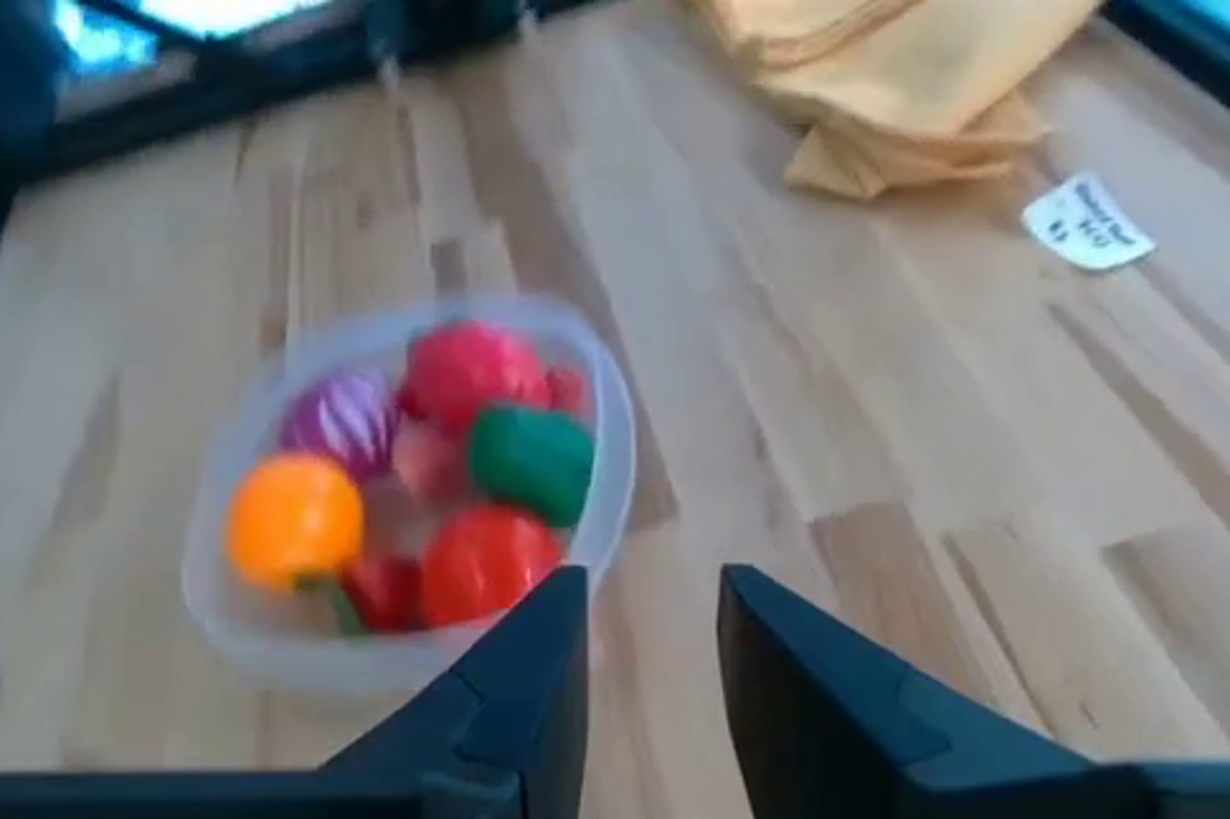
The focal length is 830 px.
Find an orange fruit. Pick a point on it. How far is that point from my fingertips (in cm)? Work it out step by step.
Where the fingertips would meet: pixel (662, 603), depth ≈ 10.9 cm
Orange fruit: pixel (295, 515), depth ≈ 30.9 cm
Ahead = object depth − fingertip depth = 30.9 − 10.9 = 20.0 cm
Right of the fingertips ≈ -11.9 cm
Down from the fingertips ≈ 0.1 cm
Distance = √(ahead² + right² + down²) = √(20.0² + (-11.9)² + 0.1²) = 23.3 cm
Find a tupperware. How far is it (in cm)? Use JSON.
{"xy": [612, 424], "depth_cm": 34.0}
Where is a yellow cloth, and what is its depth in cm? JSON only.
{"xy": [904, 74], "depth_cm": 44.9}
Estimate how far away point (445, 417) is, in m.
0.341
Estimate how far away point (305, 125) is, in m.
0.590
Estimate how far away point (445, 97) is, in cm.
57.0
